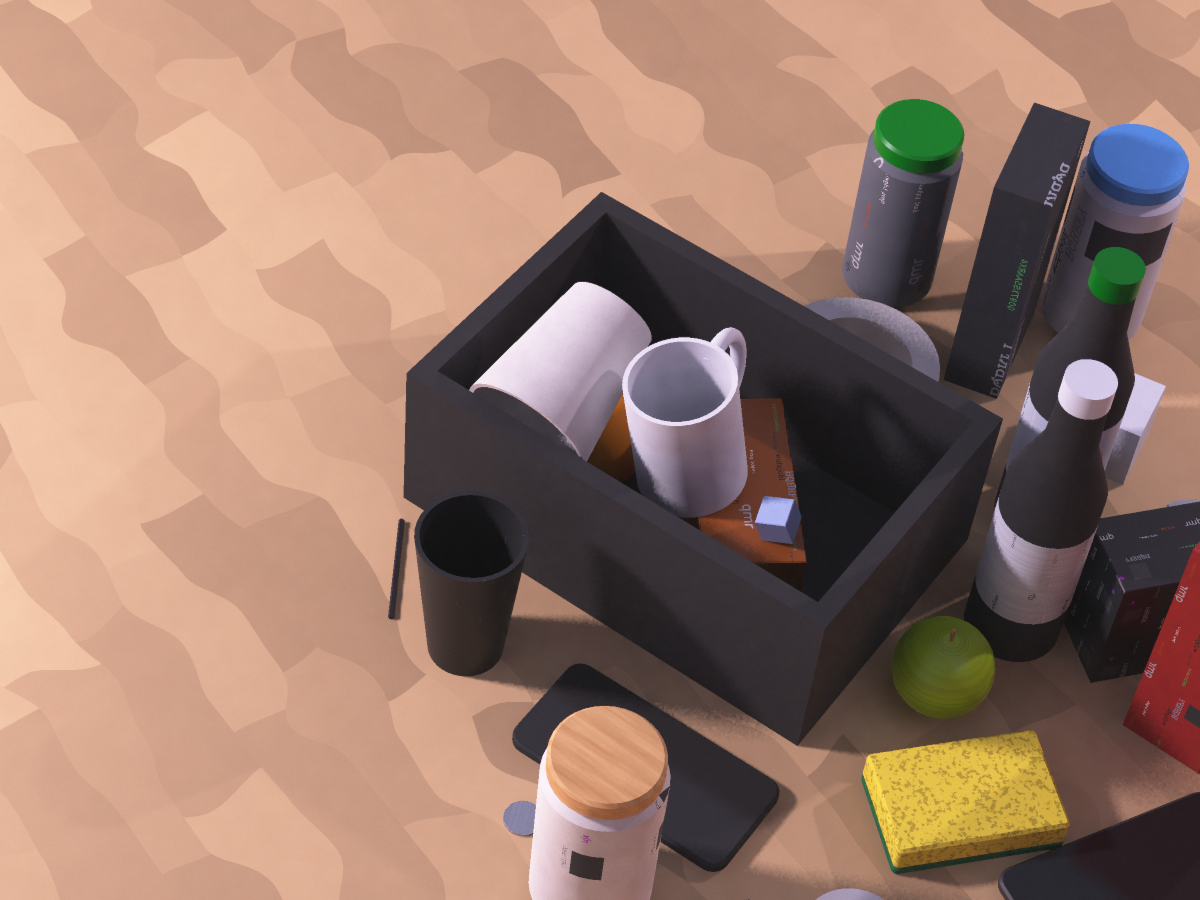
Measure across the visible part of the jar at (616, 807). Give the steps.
Physical size ≈ 6.8 cm
Edge pixels: (537, 799), (664, 812)
Size in pixels = sqrt((664 - 537)^2 + (812 - 799)^2) = 128 px
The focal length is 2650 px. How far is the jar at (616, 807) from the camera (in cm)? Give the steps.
Distance from the camera = focal length * physical size / size in pixels = 2650 * 6.8 / 128 = 140.8 cm
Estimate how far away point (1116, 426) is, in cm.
161.2
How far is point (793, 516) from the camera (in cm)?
157.0
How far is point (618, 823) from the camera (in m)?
1.396
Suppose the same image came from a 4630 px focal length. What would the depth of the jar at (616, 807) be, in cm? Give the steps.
Distance from the camera = focal length * physical size / size in pixels = 4630 * 6.8 / 128 = 246.0 cm
